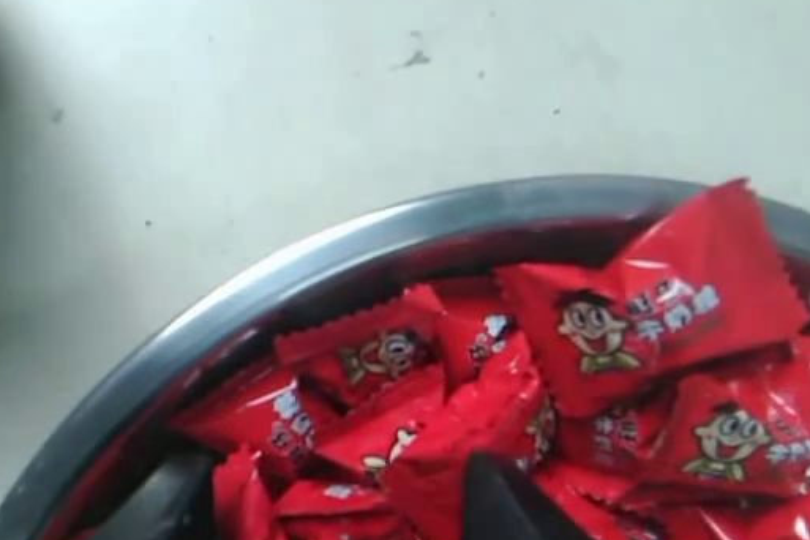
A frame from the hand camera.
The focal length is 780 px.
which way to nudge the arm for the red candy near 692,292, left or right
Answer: right
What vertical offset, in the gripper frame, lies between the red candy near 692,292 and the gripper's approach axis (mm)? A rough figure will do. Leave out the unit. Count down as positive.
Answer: -29
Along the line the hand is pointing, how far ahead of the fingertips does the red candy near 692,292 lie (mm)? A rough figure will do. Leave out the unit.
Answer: 16
